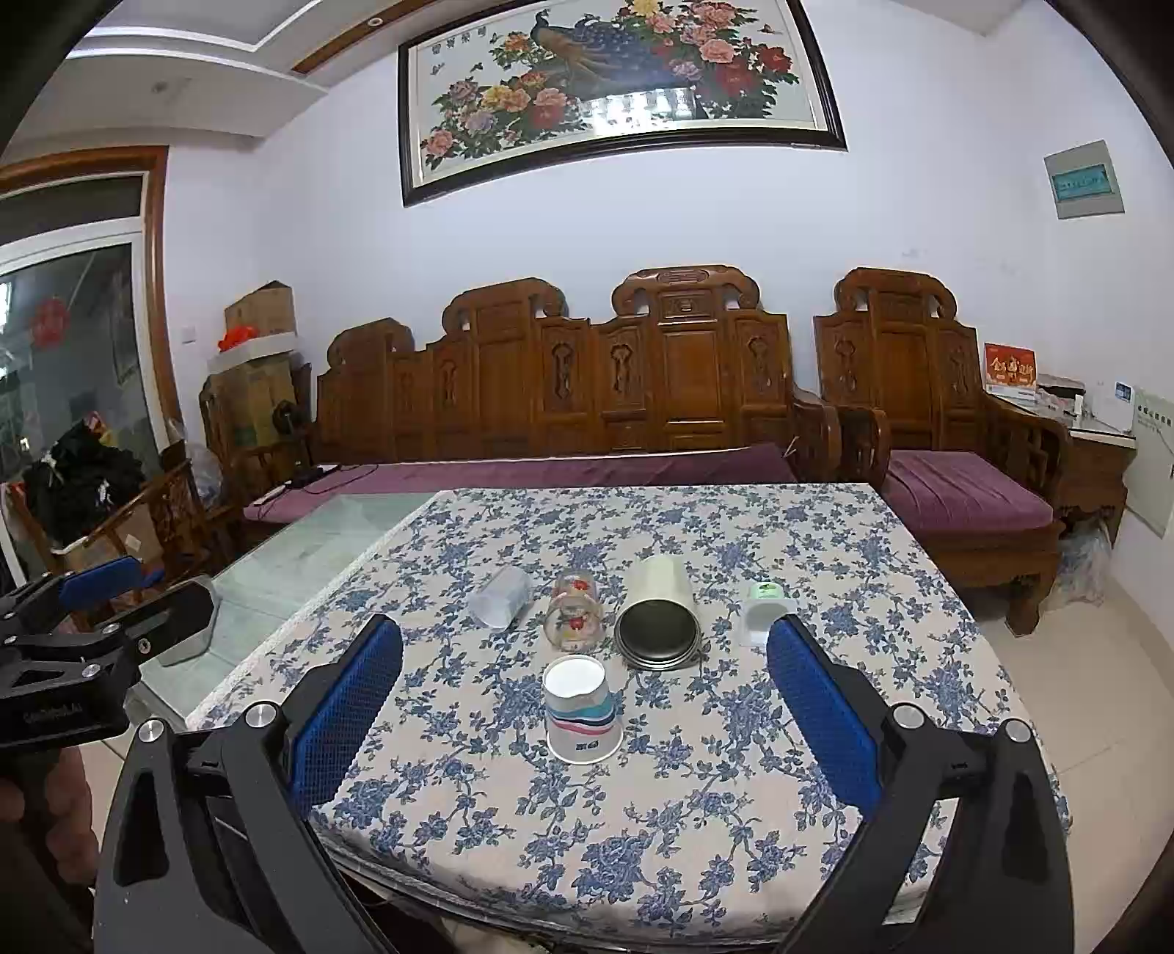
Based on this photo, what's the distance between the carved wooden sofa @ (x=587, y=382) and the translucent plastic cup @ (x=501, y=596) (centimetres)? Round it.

120 centimetres

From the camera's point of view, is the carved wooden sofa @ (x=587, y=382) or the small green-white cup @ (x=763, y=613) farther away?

The carved wooden sofa

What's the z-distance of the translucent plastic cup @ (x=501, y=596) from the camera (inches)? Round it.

22 inches

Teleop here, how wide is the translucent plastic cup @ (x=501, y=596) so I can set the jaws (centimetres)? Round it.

6 centimetres

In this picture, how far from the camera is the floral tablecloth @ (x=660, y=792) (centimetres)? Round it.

32 centimetres

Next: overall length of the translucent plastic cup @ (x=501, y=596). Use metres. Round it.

0.09 metres

